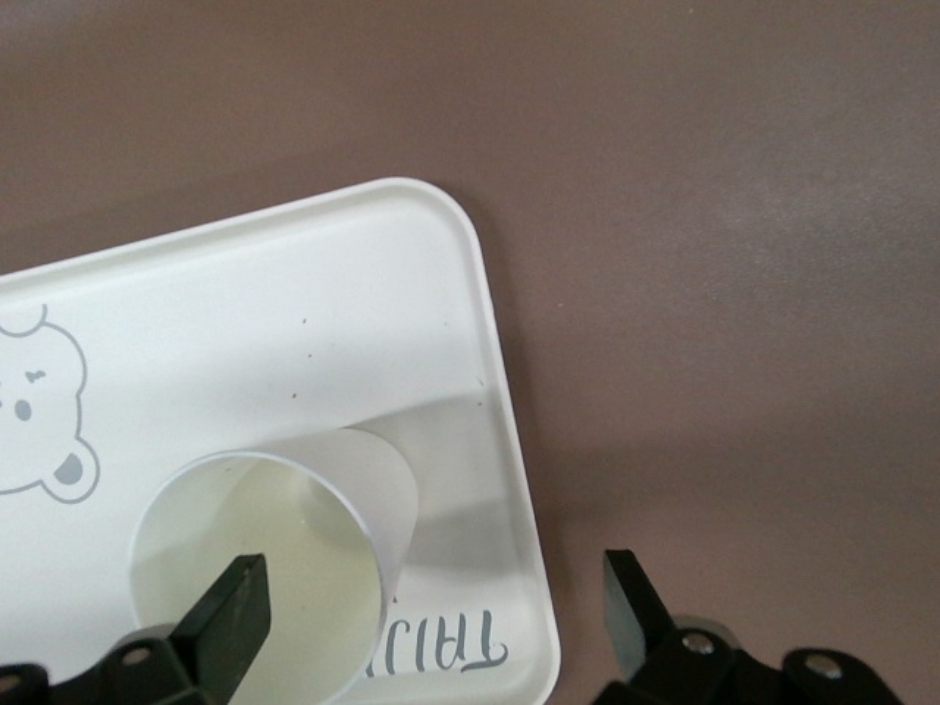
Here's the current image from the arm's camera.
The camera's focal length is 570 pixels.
the cup from gripper fingertips (millimetres):
84
the tray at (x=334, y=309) side relative to gripper (left/right):
left
remaining end effector advance to the tray (millimetres):
77
Camera frame vertical offset sign from the gripper's centerline for the tray:
up
